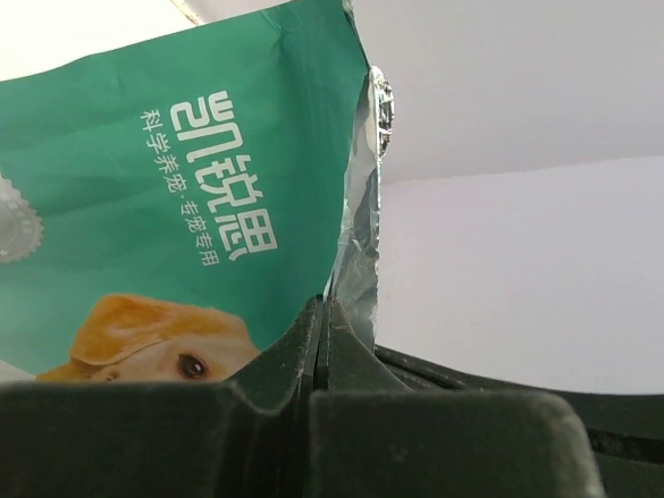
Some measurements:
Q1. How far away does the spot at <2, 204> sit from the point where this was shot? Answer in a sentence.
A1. The z-distance from the camera to the spot at <2, 204> is 15.1 centimetres.

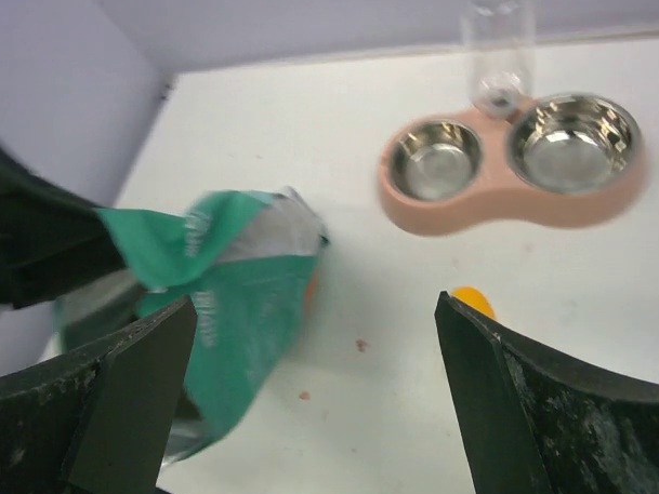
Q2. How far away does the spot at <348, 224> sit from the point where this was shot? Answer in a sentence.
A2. The z-distance from the camera to the spot at <348, 224> is 59.5 centimetres.

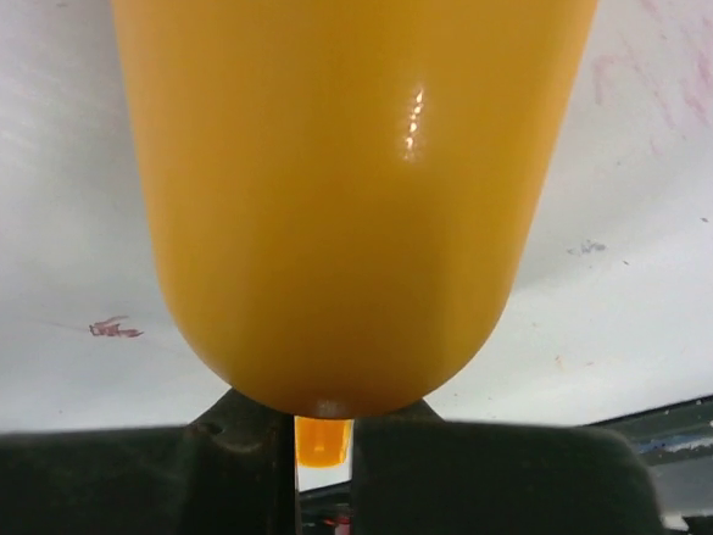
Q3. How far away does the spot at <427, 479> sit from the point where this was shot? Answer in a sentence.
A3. The z-distance from the camera to the spot at <427, 479> is 3.1 centimetres.

